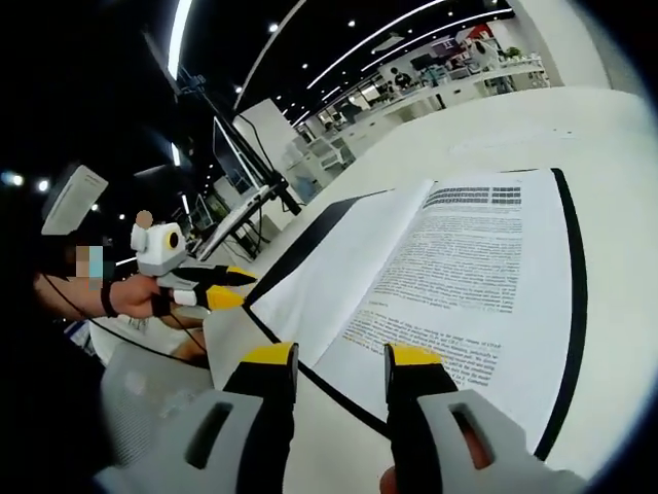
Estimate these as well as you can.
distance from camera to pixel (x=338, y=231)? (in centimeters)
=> 37.7 centimeters
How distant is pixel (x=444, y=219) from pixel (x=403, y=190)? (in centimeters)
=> 13.9 centimeters
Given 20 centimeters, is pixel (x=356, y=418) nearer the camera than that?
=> yes
